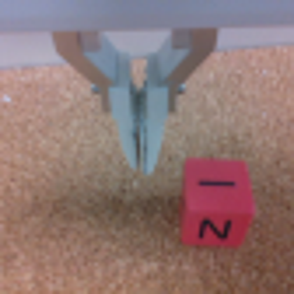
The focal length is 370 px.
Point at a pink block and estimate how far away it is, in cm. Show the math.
Location: (218, 208)
Edge pixels: (215, 241), (221, 161)
Apparent span = sqrt((221 - 215)^2 + (241 - 161)^2) = 80 px
True span ≈ 4.4 cm
Depth = focal length * true span / apparent span = 370 * 4.4 / 80 = 20.4 cm
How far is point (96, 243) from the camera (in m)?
0.208
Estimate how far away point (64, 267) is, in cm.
19.8
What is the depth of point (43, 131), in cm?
26.3
